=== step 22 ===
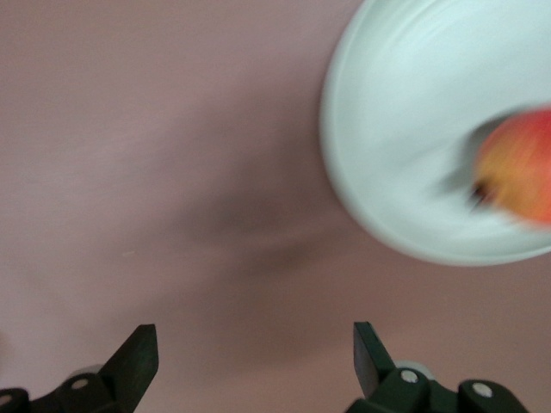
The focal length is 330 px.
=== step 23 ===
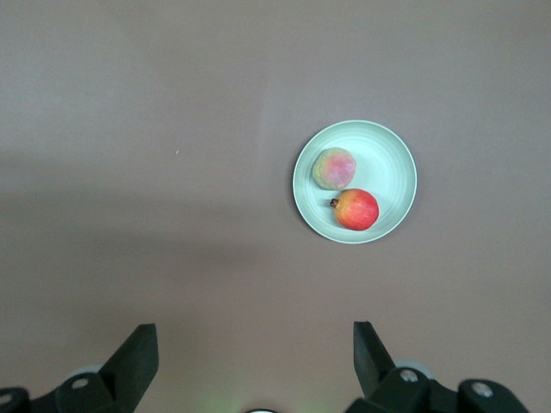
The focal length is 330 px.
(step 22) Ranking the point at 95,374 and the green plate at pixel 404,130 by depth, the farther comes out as the green plate at pixel 404,130.
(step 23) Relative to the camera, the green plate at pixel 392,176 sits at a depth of 62.0 cm.
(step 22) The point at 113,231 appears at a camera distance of 32.2 cm.
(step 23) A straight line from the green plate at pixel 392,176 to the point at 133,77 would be 51.4 cm long.
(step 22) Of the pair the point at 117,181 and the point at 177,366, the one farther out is the point at 177,366.
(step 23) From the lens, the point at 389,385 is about 10.1 cm away.
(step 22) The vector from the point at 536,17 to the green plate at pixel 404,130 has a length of 9.9 cm.
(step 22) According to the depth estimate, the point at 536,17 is 20.6 cm from the camera.
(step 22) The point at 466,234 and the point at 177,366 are 33.6 cm apart.
